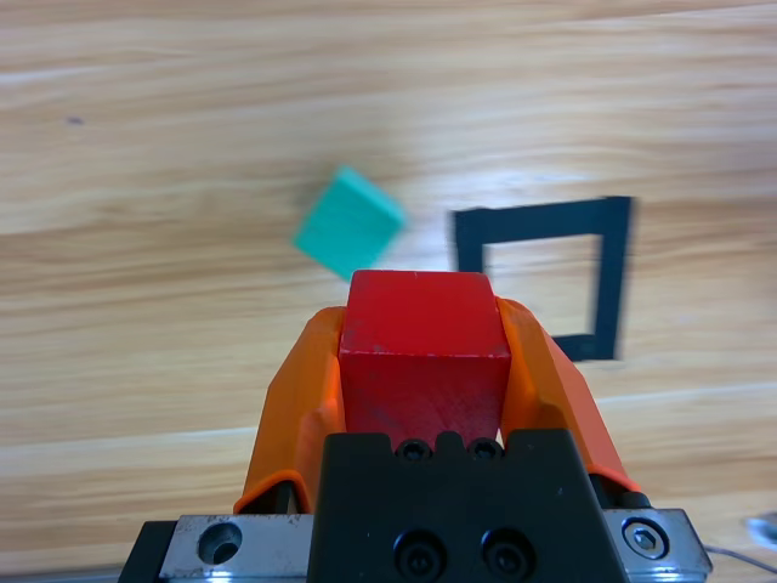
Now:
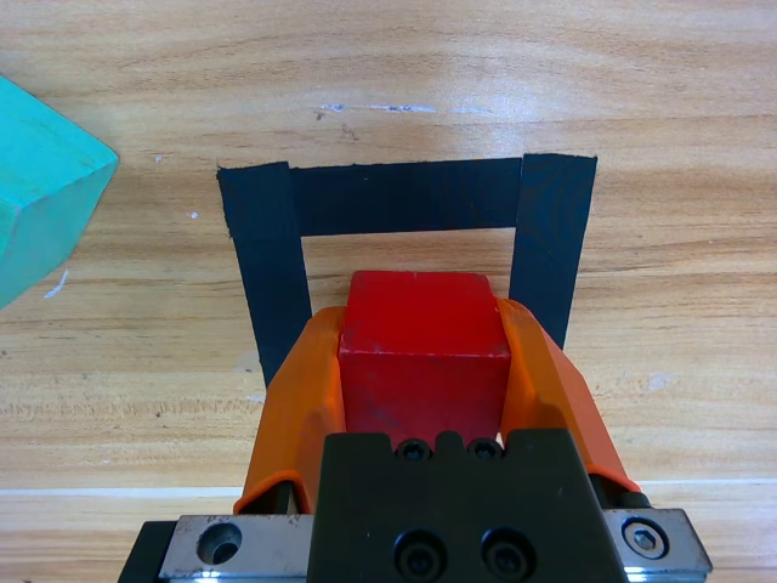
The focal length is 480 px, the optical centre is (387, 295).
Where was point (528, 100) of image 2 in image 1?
[603, 171]
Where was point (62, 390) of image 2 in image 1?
hidden
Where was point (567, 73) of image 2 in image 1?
[620, 158]
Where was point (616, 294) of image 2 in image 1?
[652, 268]
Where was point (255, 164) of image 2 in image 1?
[470, 208]
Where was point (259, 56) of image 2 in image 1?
[479, 158]
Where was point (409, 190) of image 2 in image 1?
[545, 217]
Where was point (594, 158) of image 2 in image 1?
[635, 197]
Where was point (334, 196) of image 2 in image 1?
[507, 222]
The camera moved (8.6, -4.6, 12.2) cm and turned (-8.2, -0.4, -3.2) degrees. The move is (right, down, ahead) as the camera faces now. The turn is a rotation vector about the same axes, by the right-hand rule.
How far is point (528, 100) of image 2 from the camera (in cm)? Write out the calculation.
Same point in image 1: (603, 171)
Lens distortion: small
Corrected for the turn = (603, 171) rotated by (8.2, 0.4, 3.2) degrees = (626, 107)
Disparity in x = 626 - 528 = 98 px
Pixels from centre = 626 - 387 = 239 px
Depth = (focal length * move right - pixels from centre * move ahead) / disparity = (480 * 8.6 - 239 * 12.2) / 98 = (4128 - 2915.8) / 98 = 1212.2 / 98 = 12.4 cm
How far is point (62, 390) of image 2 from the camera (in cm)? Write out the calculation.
Same point in image 1: hidden, so can't triangulate
Depth: about 17.0 cm
